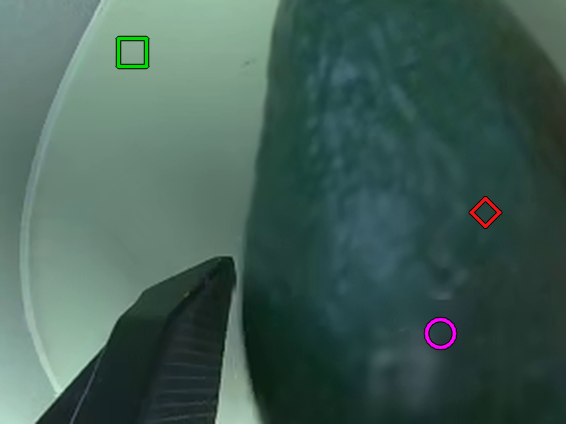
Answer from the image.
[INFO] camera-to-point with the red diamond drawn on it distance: 3.9 inches
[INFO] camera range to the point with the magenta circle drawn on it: 3.9 inches
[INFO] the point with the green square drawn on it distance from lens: 5.0 inches
